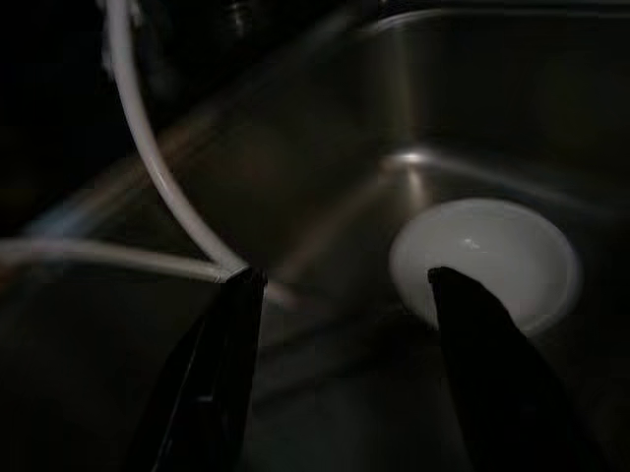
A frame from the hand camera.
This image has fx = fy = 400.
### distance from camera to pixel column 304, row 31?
14.8 in

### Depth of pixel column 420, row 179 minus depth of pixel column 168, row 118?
6.2 in

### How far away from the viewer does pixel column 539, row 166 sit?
16.7 in

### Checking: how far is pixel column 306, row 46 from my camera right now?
14.7 in

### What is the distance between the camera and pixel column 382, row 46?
16.0 in

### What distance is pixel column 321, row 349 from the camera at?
15.2 in

